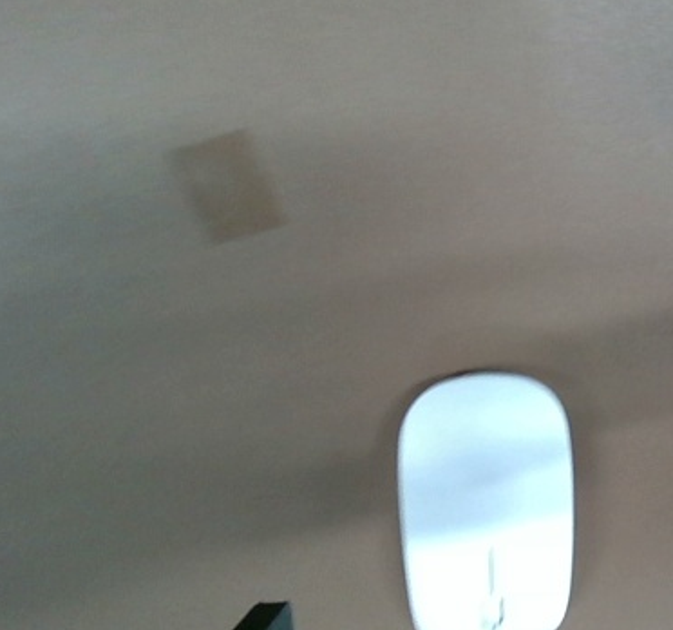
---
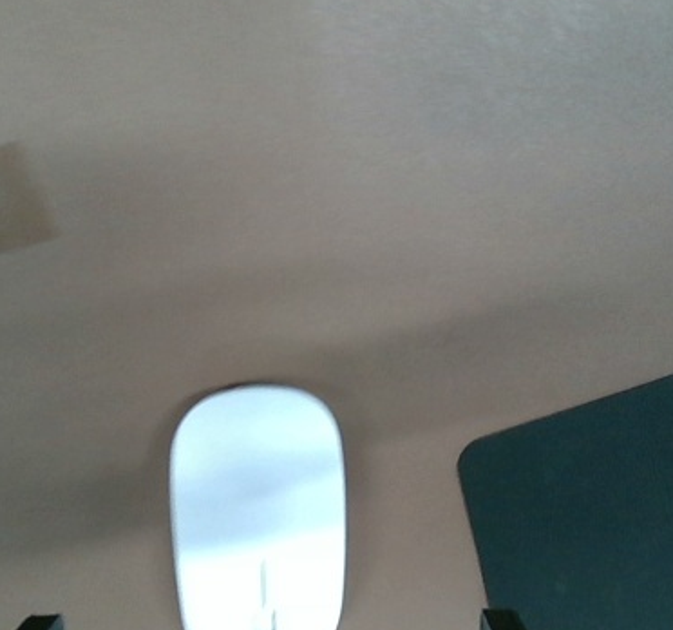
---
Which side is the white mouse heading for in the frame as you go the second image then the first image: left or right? right
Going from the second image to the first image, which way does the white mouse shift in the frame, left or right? right
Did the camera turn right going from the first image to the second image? yes
